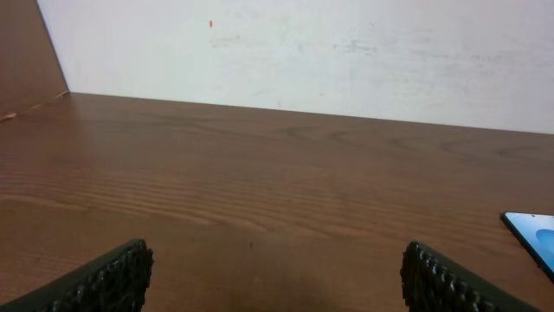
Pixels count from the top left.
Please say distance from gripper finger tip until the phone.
about 40 cm

